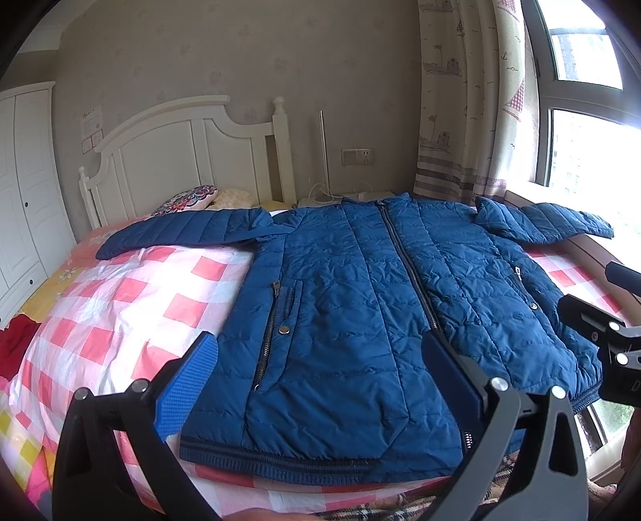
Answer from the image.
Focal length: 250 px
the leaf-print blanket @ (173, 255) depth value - Not found.
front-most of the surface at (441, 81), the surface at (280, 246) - The surface at (280, 246).
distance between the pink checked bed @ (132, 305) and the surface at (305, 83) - 126.8 centimetres.
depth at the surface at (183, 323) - 31.4 centimetres.
